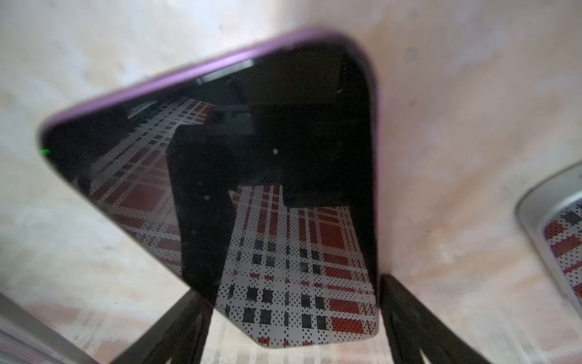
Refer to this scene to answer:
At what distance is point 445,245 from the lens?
3.45 inches

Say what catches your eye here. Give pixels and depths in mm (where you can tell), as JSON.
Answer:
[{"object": "counter", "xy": [456, 126], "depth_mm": 54}, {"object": "purple-edged phone", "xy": [219, 189]}]

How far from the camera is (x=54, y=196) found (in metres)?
0.068

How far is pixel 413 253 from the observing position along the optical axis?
0.091 m

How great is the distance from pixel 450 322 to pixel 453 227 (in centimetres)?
11.4

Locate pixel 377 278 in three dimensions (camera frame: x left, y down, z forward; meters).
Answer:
(-0.042, 0.046, 0.101)

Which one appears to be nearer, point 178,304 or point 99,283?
point 178,304

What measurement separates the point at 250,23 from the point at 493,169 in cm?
7.8

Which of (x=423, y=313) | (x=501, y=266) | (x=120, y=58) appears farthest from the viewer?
(x=501, y=266)

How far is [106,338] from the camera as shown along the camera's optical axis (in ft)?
0.526

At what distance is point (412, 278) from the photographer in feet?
0.342

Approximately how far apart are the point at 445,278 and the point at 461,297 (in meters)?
0.031

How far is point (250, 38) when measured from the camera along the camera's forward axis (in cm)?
4.3

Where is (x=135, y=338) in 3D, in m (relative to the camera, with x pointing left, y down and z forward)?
(0.126, 0.119, 0.162)

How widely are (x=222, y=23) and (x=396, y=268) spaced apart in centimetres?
11.0

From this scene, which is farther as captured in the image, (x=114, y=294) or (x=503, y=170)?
(x=114, y=294)

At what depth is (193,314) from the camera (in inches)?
3.10

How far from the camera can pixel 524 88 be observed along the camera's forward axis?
48 millimetres
